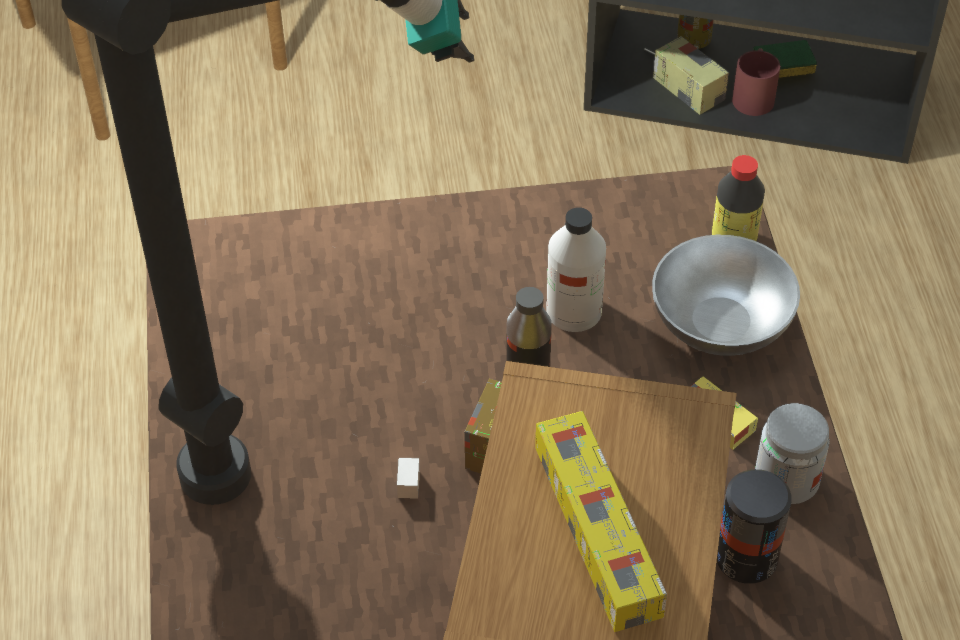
Quick one: depth of pixel <537, 526>? I need it in cm. Leave out the unit.
=> 153
Guess how far the can located at <753, 525> is from the lens. I need it in cm. Leave out the unit.
=> 178
Tell me the distance between the camera and the block located at <408, 478>. I need it in cm. Leave out the unit.
=> 192
How far apart, point to point, are the block located at <408, 478> and the bowl located at <725, 294>? I need it in cm. Leave out the unit.
=> 46
Depth estimate for the bottle located at <739, 200>, please. I need it in cm. Leave out the unit.
=> 209
Which is closer: the bowl located at <725, 294>, pixel <415, 22>?
=> pixel <415, 22>
So how far away from us is pixel <170, 323> in this picture? I need it in cm. Leave out the unit.
=> 172
Q: distance between the can located at <753, 525> and the bottle located at <739, 200>? I need it in cm. Leave out the unit.
=> 47
